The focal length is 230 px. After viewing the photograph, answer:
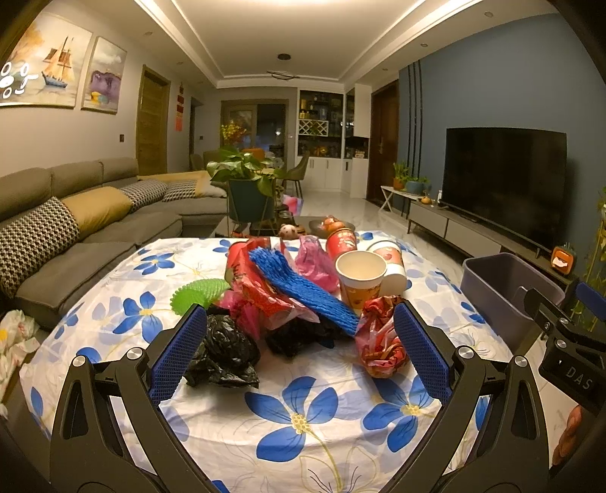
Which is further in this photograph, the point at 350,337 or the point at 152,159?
the point at 152,159

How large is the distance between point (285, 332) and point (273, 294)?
6.9cm

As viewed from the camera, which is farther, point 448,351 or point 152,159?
point 152,159

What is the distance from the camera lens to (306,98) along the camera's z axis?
4459mm

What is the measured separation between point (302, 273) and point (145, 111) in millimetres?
3326

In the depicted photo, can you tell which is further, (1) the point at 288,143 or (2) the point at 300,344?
(1) the point at 288,143

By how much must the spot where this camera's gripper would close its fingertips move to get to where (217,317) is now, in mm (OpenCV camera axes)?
(-83, 42, 82)

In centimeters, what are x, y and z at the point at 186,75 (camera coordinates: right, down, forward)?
(-203.3, -295.6, 295.2)

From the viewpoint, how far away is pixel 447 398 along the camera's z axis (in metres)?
0.05

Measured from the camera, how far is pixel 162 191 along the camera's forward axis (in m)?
1.95

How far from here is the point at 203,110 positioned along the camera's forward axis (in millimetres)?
4316

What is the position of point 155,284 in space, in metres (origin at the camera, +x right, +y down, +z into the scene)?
(-0.249, 0.074, 0.334)

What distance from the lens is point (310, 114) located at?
15.079 ft

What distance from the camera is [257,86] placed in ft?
13.53

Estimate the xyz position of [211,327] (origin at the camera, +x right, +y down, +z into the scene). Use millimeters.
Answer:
(-87, 85, 203)

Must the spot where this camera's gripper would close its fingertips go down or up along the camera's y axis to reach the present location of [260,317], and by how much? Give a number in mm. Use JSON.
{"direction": "down", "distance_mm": 44}

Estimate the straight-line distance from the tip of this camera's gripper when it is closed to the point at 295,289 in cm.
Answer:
13.1

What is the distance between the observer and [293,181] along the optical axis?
414.2 centimetres

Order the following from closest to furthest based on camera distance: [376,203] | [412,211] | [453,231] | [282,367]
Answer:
[282,367] → [453,231] → [412,211] → [376,203]

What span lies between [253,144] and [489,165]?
4.61 m

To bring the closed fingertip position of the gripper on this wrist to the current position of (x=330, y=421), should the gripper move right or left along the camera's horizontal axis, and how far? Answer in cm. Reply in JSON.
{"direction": "right", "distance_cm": 2.9}

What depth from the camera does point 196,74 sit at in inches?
118.30

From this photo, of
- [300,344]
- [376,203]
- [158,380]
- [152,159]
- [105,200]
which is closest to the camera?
[158,380]

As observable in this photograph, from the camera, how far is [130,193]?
1.53 meters

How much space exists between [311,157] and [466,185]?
3679mm

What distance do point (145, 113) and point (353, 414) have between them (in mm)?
3521

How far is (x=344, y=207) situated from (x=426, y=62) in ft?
8.61
